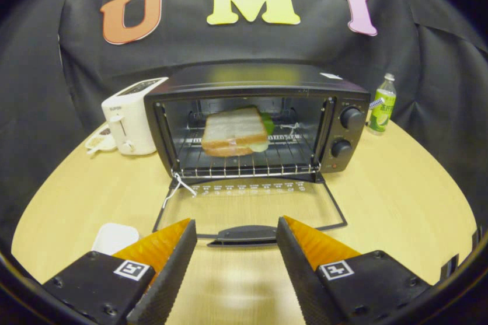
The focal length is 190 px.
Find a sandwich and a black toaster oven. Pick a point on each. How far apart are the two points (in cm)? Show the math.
Sandwich: at (234, 136), depth ~ 25.8 cm
Black toaster oven: at (312, 104), depth ~ 27.0 cm
Gap across the image ~ 13.2 cm
Depth gap = 27.0 - 25.8 = 1.2 cm
Distance = sqrt(gap across the image**2 + depth gap**2) = sqrt(13.2**2 + 1.2**2) = 13.3 cm
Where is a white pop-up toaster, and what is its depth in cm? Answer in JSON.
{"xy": [123, 108], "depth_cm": 30.7}
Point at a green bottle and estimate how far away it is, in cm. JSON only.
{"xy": [385, 92], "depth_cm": 35.0}
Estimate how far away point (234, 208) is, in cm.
25.8
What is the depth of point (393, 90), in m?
0.34
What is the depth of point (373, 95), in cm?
65.9
